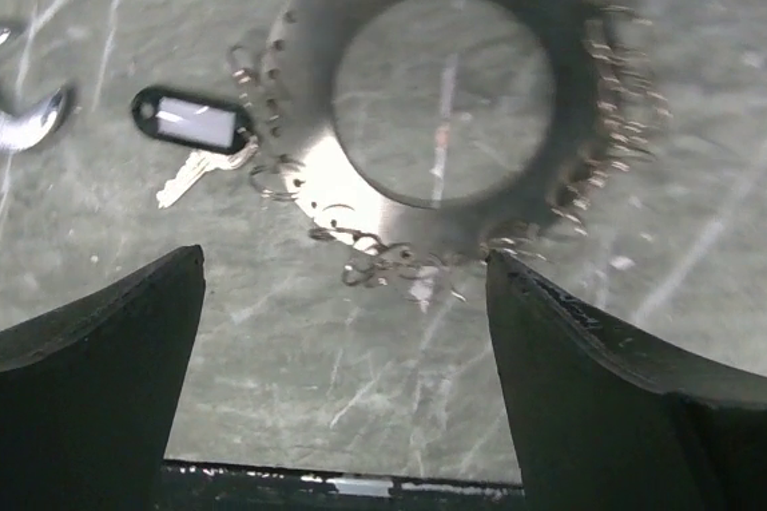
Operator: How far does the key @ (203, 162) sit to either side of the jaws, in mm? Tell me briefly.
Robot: It comes to 62 millimeters left.
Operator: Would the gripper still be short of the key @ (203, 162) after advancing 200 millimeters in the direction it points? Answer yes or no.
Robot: No
